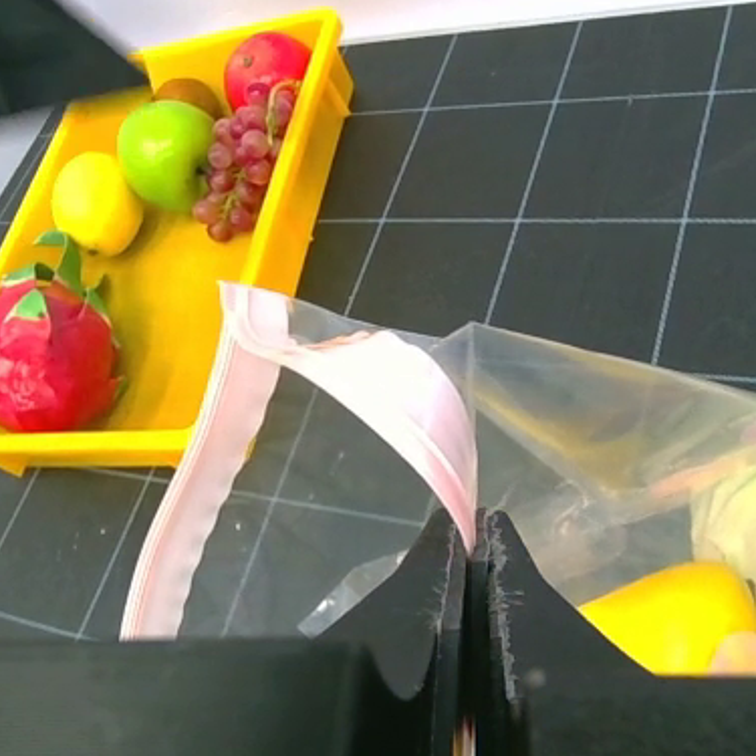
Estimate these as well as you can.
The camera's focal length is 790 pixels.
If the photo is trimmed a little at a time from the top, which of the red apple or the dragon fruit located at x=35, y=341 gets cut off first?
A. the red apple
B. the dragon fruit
A. the red apple
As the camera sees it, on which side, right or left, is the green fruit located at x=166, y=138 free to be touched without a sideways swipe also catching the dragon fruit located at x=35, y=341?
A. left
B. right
B. right
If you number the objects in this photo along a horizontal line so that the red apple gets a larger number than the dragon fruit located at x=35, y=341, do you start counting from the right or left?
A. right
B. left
B. left
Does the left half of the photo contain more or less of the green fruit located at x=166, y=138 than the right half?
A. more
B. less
A. more
